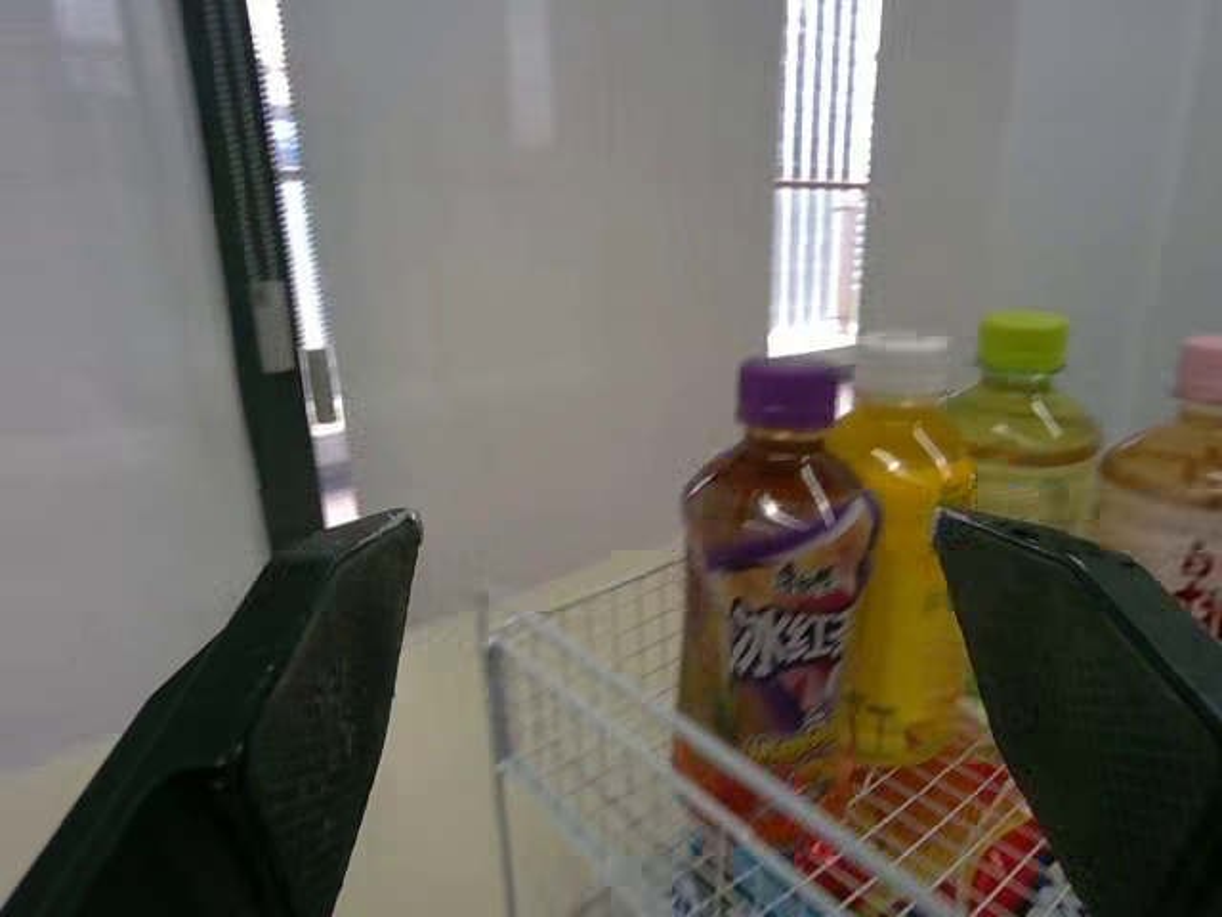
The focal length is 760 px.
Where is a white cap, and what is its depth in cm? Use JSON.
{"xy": [898, 362], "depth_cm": 24.4}
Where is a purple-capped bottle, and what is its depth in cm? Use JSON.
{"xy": [778, 516], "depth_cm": 20.7}
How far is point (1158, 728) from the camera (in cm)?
6.2
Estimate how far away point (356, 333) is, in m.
0.713
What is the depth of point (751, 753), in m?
0.224
